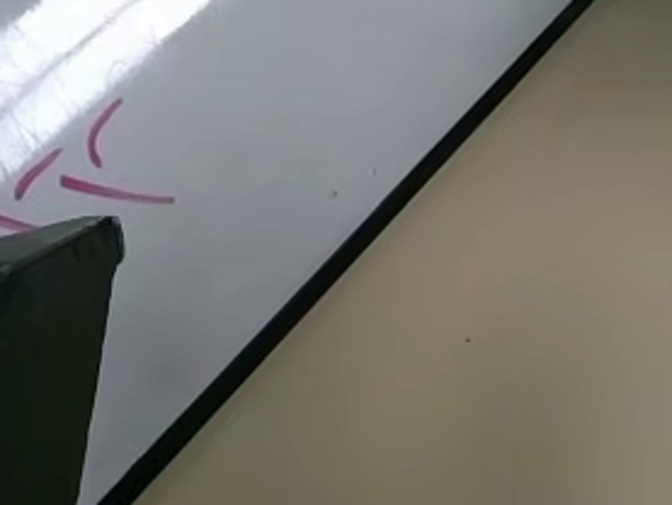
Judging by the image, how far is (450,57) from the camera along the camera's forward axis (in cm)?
23.9

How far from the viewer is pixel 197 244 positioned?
0.658 feet

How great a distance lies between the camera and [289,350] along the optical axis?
0.207m

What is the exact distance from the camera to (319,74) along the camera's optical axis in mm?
220

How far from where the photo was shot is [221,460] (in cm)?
19.4

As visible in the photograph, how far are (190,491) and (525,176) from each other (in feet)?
0.352

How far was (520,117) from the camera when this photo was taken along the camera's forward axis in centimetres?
24.4

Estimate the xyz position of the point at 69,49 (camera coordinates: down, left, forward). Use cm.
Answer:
(-4.1, 5.4, 19.3)

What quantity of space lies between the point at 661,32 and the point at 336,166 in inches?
4.23

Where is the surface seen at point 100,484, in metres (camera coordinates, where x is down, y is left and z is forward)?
(0.043, 0.044, 0.186)

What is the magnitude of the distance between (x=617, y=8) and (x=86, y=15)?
15.0 cm

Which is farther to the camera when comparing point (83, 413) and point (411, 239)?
point (411, 239)

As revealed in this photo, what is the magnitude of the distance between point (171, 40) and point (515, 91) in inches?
3.70

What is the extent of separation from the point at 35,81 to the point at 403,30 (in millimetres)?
91

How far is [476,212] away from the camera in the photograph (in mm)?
227

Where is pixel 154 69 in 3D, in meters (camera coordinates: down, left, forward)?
(-0.039, 0.038, 0.202)

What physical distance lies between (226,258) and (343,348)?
0.031 meters

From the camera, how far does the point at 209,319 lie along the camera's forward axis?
200 mm

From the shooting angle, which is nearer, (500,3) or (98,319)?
(98,319)

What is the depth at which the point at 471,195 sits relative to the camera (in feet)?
0.753

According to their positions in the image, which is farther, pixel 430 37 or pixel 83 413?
pixel 430 37
